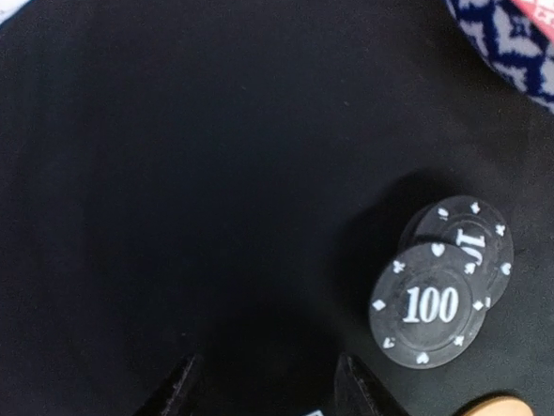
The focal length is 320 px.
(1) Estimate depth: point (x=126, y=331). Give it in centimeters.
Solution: 10.1 cm
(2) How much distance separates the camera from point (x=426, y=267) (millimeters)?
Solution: 82 mm
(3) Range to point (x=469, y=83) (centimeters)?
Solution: 10.2 cm
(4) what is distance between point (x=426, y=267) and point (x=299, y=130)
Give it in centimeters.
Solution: 5.9 cm
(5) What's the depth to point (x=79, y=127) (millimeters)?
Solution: 110 mm
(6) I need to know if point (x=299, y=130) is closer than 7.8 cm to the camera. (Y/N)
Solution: N
